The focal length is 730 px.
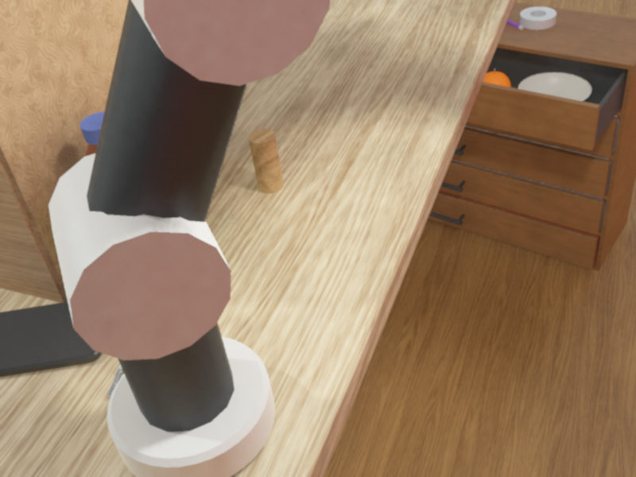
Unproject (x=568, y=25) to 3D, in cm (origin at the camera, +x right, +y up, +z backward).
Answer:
(51.2, 43.6, -148.9)

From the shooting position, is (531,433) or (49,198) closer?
(49,198)

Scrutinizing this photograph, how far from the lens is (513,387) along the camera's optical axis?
142.2 cm

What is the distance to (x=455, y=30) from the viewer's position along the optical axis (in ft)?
3.288

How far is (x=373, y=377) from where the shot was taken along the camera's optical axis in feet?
4.861

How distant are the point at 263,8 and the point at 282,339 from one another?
321 mm

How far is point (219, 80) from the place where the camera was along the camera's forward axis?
340 mm

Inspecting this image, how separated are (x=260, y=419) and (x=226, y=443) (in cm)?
3.0

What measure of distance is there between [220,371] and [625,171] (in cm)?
131.1

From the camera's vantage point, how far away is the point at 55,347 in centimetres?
60.2

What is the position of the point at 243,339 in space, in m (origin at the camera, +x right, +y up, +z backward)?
(-0.061, -0.083, -0.595)

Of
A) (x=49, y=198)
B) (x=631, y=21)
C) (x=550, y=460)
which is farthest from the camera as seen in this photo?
(x=631, y=21)

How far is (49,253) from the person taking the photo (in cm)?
62.0

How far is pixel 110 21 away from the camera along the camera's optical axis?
25.33 inches

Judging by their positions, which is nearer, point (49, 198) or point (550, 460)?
point (49, 198)

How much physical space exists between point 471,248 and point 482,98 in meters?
0.478

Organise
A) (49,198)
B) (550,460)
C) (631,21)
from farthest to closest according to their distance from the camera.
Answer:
(631,21) > (550,460) > (49,198)

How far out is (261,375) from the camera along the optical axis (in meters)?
0.517

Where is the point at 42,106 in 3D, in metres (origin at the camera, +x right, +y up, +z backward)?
(-0.221, 0.106, -0.586)

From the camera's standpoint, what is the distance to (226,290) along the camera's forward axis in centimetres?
41.3

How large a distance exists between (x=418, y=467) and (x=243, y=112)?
0.754 m

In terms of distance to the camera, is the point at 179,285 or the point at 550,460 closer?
the point at 179,285

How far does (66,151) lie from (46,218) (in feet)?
0.194
